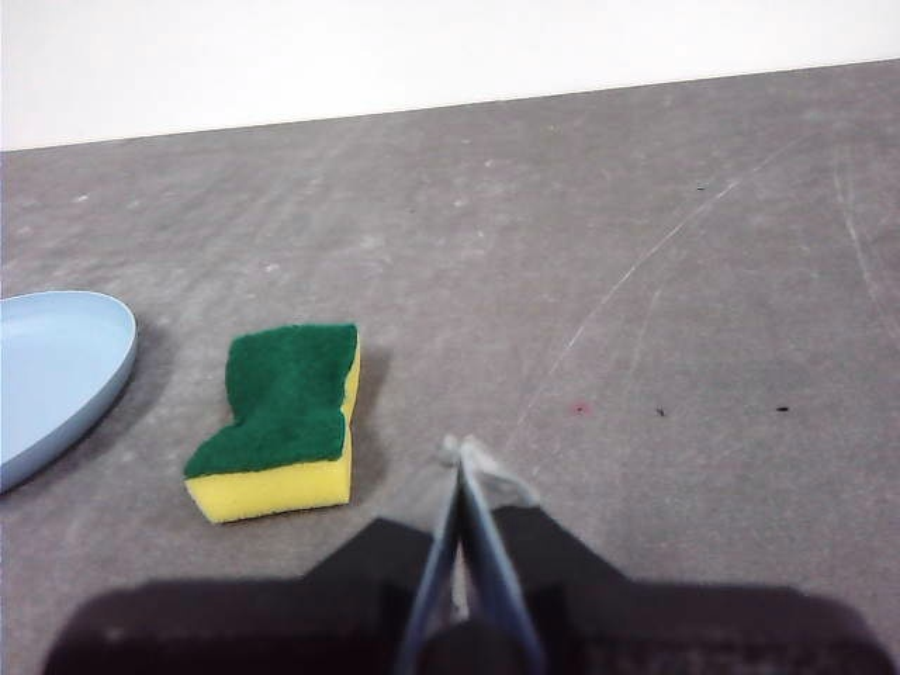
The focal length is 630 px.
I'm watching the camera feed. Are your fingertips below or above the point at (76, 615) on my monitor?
Above
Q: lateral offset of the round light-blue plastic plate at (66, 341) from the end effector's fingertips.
Left 25.1cm
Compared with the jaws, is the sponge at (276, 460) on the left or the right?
Left
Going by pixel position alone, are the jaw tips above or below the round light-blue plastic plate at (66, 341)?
Below
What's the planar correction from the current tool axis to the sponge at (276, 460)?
Left 7.3cm and down 6.6cm
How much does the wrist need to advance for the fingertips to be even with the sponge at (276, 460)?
10.3cm
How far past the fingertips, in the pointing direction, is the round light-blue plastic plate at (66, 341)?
26.3cm
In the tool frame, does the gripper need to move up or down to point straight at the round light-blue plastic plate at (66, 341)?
Down
